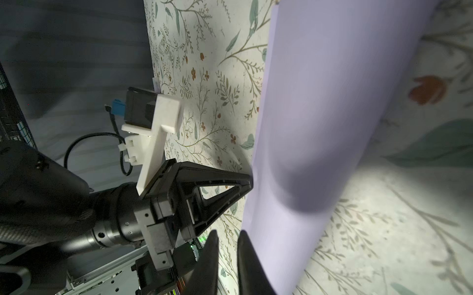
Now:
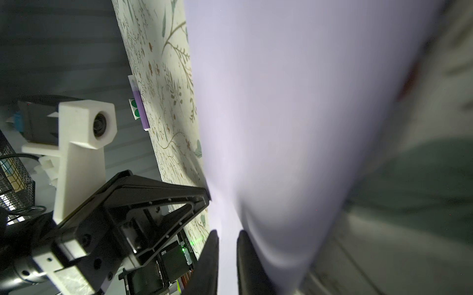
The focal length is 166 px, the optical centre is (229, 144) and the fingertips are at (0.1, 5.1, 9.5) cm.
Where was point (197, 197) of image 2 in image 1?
[245, 181]
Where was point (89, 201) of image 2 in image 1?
[158, 177]
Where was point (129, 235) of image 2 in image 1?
[190, 208]
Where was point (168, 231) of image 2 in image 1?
[219, 209]
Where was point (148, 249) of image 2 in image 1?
[202, 222]
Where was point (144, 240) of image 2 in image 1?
[199, 215]
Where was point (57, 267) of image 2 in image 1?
[150, 222]
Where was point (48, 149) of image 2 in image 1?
[142, 130]
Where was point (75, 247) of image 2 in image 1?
[166, 207]
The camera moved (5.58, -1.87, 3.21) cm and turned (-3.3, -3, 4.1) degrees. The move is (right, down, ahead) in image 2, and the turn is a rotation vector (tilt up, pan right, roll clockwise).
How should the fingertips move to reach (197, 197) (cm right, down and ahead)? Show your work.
In image 1: (245, 181)
Lens distortion: small
With the camera's turn undone = (245, 181) rotated by (3.3, 3, -4.1) degrees = (256, 170)
Disparity in x = 256 - 197 = 59 px
Pixels from centre = 256 - 229 = 27 px
Depth = (focal length · move right - pixels from centre · move ahead) / disparity = (166 · 5.58 - 27 · 3.21) / 59 = (926.28 - 86.67) / 59 = 839.61 / 59 = 14.2 cm
Right of the camera ≈ -2.7 cm
Down from the camera ≈ 4.2 cm
From the fingertips = (right, down, depth) - fingertips = (-2.7, 4.2, 14.2) - (0.1, 5.1, 9.5) = (-2.8, -0.9, 4.7) cm
Between the fingers? no
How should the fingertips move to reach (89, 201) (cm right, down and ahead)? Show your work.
In image 1: (158, 177)
Lens distortion: small
With the camera's turn undone = (158, 177) rotated by (3.3, 3, -4.1) degrees = (171, 171)
Disparity in x = 171 - 89 = 82 px
Pixels from centre = 171 - 229 = -58 px
Depth = (focal length · move right - pixels from centre · move ahead) / disparity = (166 · 5.58 - (-58) · 3.21) / 82 = (926.28 - (-186.18)) / 82 = 1112.46 / 82 = 13.6 cm
Right of the camera ≈ -11.5 cm
Down from the camera ≈ 4.3 cm
From the fingertips = (right, down, depth) - fingertips = (-11.5, 4.3, 13.6) - (0.1, 5.1, 9.5) = (-11.6, -0.8, 4.1) cm
Between the fingers? no
